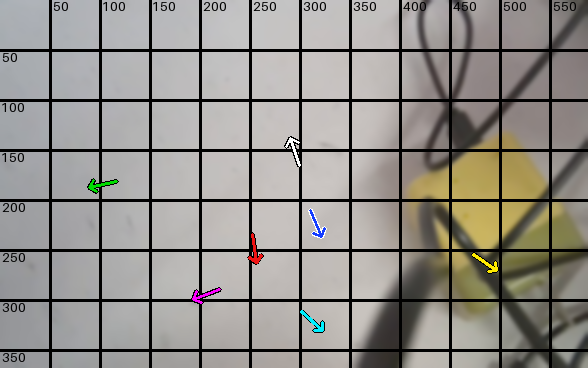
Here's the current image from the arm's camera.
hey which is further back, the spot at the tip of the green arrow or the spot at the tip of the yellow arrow the spot at the tip of the green arrow
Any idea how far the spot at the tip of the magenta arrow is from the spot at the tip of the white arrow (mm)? ~70 mm
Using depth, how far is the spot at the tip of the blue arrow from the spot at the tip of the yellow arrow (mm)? ~61 mm
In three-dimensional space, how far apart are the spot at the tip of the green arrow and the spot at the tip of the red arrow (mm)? ~79 mm
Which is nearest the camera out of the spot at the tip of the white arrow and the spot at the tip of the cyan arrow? the spot at the tip of the cyan arrow
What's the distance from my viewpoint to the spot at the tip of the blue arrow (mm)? ~174 mm
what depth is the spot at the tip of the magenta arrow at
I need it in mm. ~176 mm
